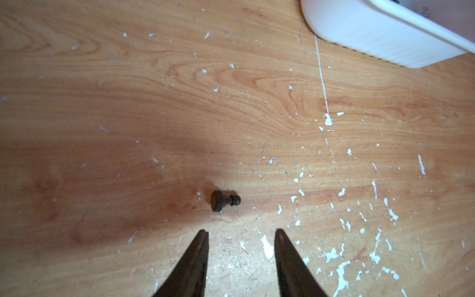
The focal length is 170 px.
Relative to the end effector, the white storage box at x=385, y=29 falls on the right.
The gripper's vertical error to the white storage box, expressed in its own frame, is 0.108m up.
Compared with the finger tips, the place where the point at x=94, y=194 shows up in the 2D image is higher.
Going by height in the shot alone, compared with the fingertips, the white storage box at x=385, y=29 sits higher.
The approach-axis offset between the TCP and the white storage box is 0.127m.
